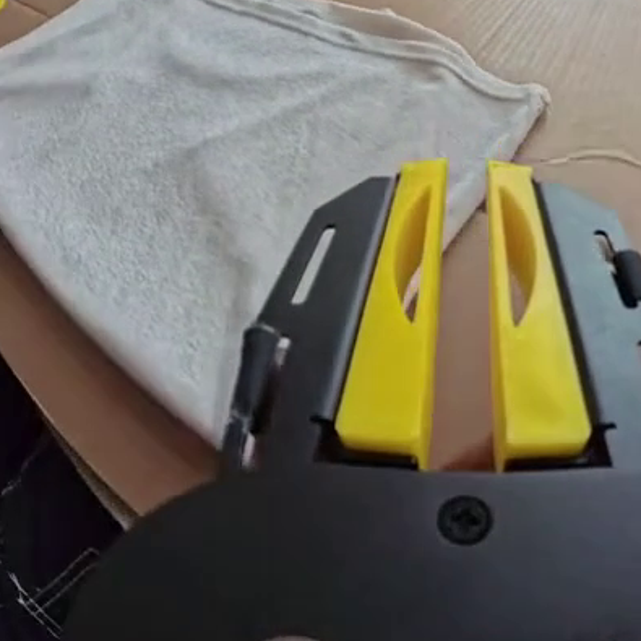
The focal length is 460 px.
(1) Could you estimate how far the point at (145, 438) is from the camera in centimetres? Just the number.
Solution: 33.0
(2) Could you estimate how far the point at (156, 330) is from the camera in centimetres? Just the number.
Solution: 34.7
(3) What is the depth value of the point at (296, 141) in centimetres? Just the number.
Solution: 41.4
(4) Which has the larger depth value, the point at (456, 307) or the point at (597, 109)?
Solution: point at (597, 109)
